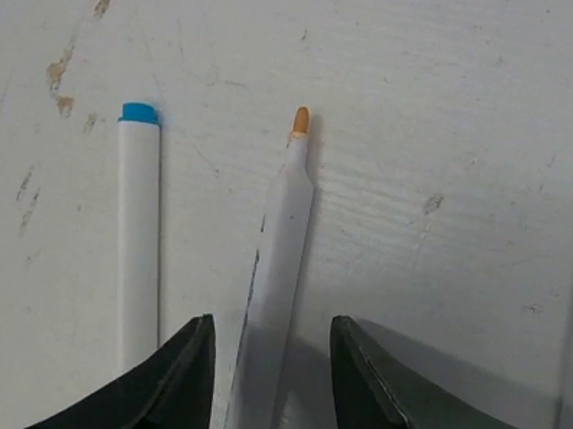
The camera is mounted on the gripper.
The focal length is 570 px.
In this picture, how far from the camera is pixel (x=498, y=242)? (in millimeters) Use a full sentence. Pixel (x=498, y=242) lies at roughly 139 millimeters from the camera.
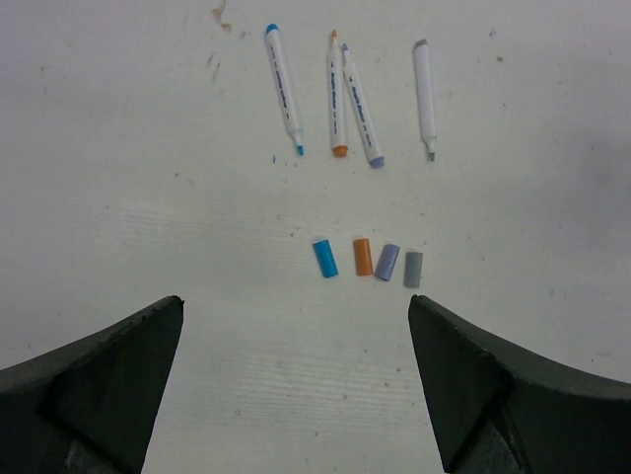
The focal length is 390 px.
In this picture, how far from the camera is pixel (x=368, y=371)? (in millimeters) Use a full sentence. Pixel (x=368, y=371) lies at roughly 318 millimeters from the camera.
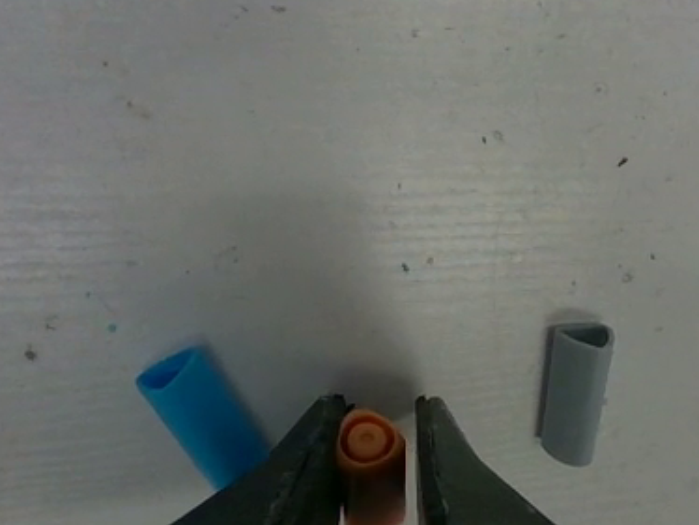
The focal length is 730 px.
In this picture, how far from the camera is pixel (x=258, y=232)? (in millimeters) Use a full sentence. Pixel (x=258, y=232) lies at roughly 137 millimeters from the camera.
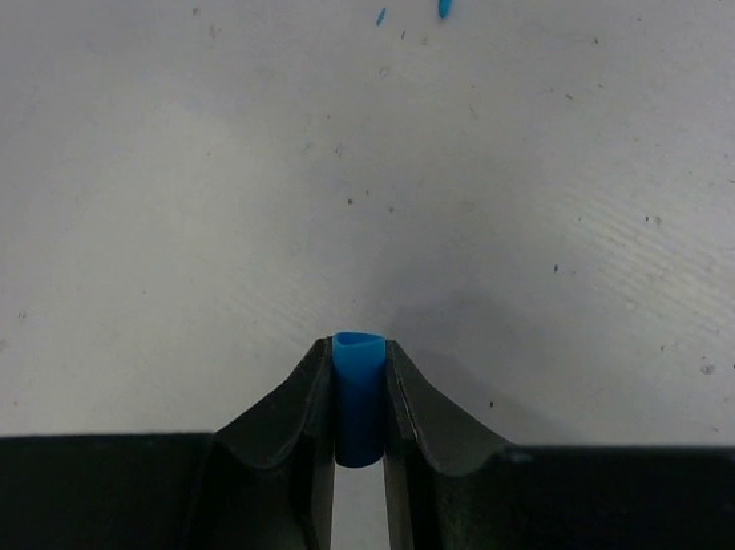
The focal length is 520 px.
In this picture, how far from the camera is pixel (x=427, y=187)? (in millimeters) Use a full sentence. Pixel (x=427, y=187) lies at roughly 172 millimeters from the camera.
